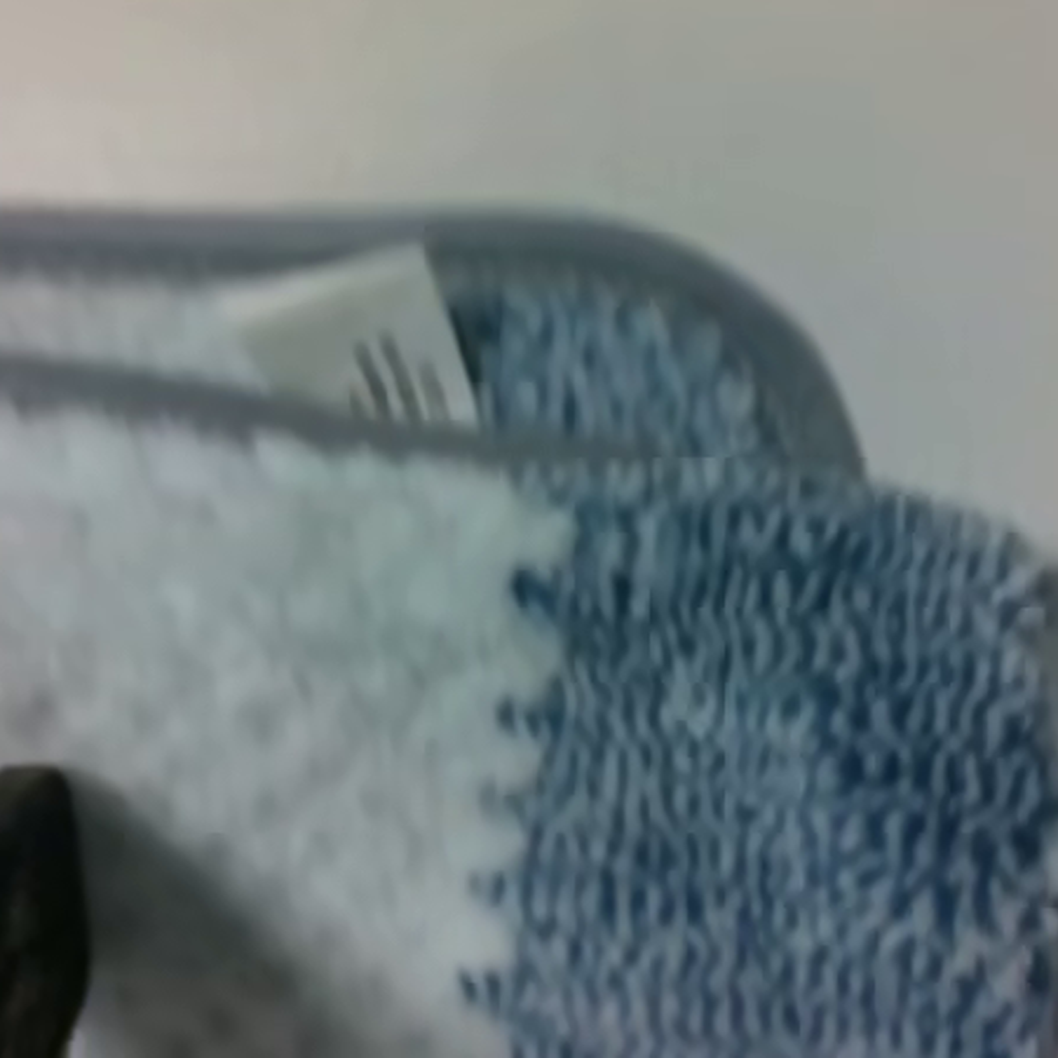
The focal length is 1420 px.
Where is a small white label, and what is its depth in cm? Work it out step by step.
Location: (353, 331)
Endpoints: (263, 378), (454, 329)
Apparent span = √((454 - 263)² + (378 - 329)²) = 197 px
Actual span ≈ 2.0 cm
Depth = focal length · actual span / apparent span = 1420 · 2.0 / 197 = 14.4 cm
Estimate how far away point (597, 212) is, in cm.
15.4
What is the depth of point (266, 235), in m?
0.15
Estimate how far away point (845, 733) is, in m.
0.12
